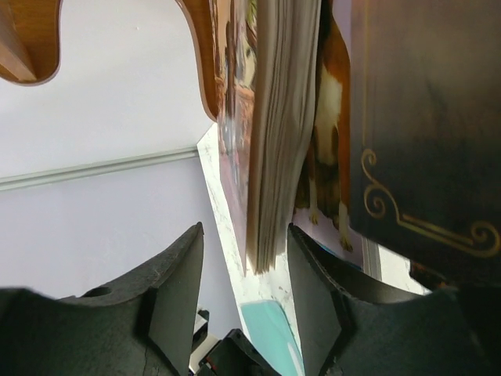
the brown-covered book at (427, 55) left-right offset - Right 4cm
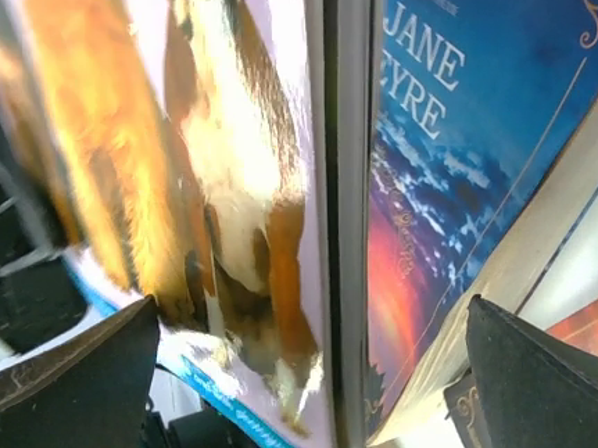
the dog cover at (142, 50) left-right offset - Left 3cm
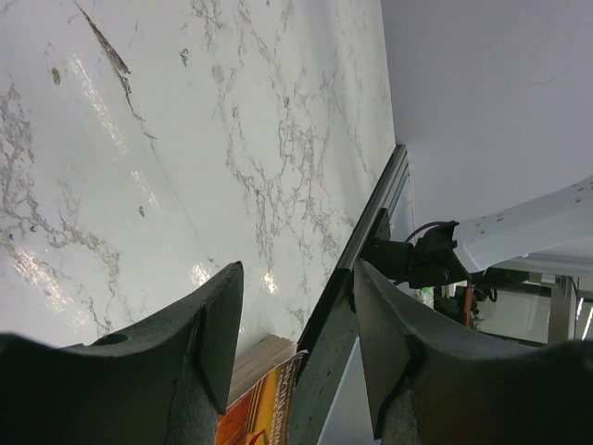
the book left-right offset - Left 3cm
